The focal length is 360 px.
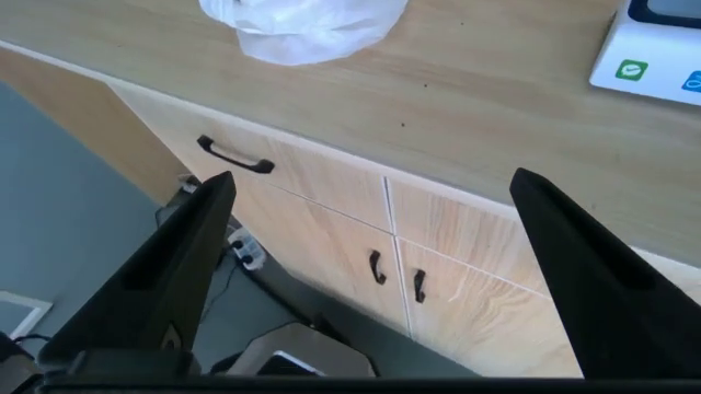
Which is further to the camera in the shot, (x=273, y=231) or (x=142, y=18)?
(x=273, y=231)

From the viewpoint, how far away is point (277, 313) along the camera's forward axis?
1193 millimetres

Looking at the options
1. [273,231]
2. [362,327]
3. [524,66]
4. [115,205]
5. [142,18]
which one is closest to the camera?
[524,66]

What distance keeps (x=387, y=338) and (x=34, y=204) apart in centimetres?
171.8

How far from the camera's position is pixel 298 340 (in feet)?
3.14

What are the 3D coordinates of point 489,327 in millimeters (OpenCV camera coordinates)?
(220, 210, 567)

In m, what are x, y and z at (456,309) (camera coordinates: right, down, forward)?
(0.170, 0.182, 0.572)

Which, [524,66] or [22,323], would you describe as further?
[22,323]

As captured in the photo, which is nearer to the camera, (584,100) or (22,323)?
(584,100)

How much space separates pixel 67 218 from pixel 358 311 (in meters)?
1.38

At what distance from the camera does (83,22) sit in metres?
0.58

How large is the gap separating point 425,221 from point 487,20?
23.6cm

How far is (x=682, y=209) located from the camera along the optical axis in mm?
257

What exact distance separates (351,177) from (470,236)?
0.13 meters

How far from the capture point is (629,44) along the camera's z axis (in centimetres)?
28.8

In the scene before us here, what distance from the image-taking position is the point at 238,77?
1.378ft

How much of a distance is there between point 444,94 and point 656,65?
0.17 meters

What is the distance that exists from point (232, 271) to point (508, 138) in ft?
3.89

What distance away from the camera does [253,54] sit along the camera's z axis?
423 millimetres

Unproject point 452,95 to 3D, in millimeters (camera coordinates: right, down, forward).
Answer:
(100, -96, 347)

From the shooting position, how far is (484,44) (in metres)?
0.38

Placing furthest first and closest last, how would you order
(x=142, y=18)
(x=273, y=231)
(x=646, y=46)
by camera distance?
(x=273, y=231) → (x=142, y=18) → (x=646, y=46)

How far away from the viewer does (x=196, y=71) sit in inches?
17.47
